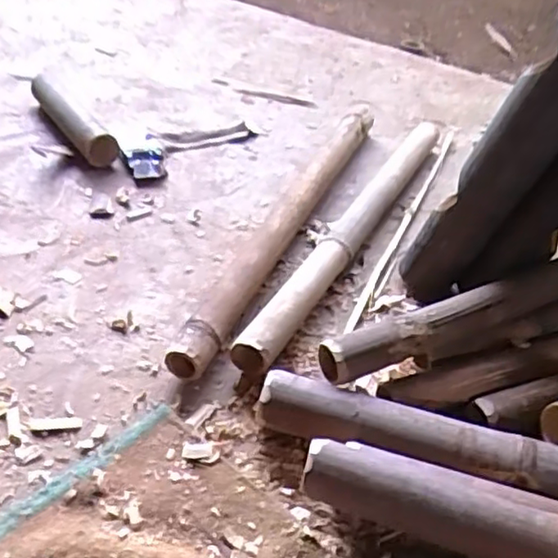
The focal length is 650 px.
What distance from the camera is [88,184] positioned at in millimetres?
949

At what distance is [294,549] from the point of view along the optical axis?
55.9 centimetres

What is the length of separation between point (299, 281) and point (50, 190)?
39.7cm

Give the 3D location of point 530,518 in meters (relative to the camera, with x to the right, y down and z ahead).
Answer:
(0.198, 0.189, 0.511)

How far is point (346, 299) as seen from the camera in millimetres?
833

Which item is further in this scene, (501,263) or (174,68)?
(174,68)

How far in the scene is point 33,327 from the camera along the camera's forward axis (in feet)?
2.38

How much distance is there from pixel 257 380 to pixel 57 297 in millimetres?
269

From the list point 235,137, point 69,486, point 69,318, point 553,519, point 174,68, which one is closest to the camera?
point 553,519

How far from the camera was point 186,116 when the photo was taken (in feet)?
3.72

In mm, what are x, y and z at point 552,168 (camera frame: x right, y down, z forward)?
(283, -114, 701)

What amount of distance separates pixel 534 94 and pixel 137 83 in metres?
0.76

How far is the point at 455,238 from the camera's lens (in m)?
0.79

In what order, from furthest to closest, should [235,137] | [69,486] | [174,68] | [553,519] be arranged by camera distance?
[174,68]
[235,137]
[69,486]
[553,519]

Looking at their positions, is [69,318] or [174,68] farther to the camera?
[174,68]

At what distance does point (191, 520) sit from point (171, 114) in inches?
29.78

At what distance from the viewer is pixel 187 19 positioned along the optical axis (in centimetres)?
138.2

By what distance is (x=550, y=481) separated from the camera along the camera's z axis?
59.0cm

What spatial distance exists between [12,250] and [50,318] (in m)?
0.15

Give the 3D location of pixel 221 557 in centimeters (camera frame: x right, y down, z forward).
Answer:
(-4.9, 23.9, 54.2)

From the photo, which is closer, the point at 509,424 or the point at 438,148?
the point at 509,424

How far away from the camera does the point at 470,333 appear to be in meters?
0.72

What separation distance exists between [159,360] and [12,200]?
364 millimetres
